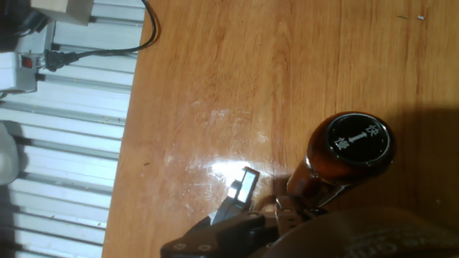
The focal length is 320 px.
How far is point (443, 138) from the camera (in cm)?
37.8
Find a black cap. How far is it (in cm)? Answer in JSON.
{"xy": [357, 136], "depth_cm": 17.3}
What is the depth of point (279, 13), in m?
0.416
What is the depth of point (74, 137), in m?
0.436
